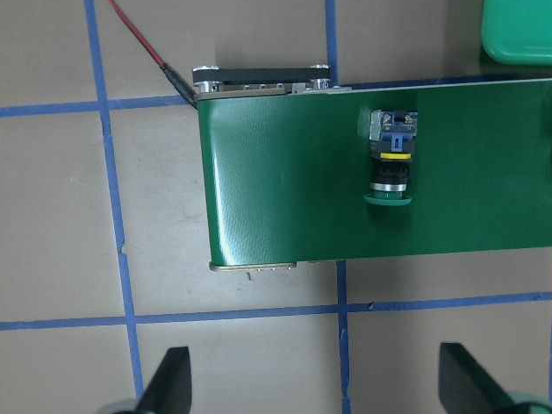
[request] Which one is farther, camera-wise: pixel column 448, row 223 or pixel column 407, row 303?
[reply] Pixel column 407, row 303, I'd say.
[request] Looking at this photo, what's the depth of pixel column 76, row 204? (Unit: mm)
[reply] Estimated at 443 mm.
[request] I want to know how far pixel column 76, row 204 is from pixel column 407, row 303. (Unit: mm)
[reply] 380 mm
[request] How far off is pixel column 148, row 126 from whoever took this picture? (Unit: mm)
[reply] Its depth is about 426 mm.
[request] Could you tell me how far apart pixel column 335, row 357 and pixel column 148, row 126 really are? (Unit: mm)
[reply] Estimated: 329 mm.
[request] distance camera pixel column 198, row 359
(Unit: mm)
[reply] 471 mm or so.
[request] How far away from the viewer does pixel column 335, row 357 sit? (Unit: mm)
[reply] Close to 467 mm.
